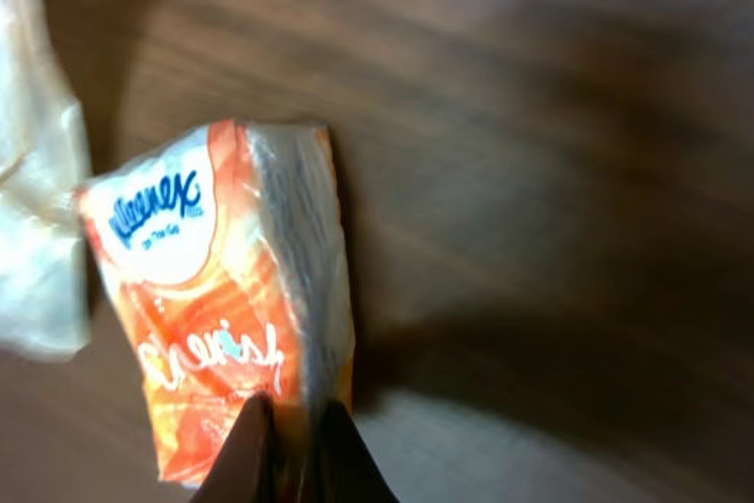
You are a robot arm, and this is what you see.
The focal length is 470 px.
the orange Kleenex tissue pack seen at column 213, row 223 width estimate = 5.1 centimeters
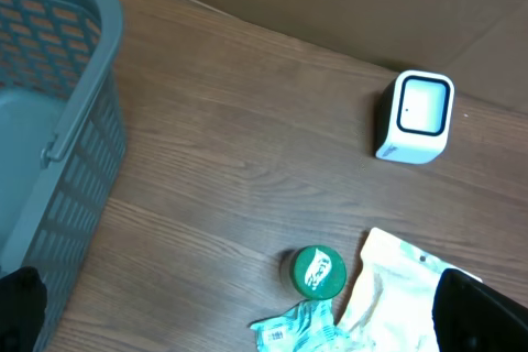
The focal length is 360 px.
the green ribbed lid seen at column 318, row 268 width estimate = 6.8 centimeters
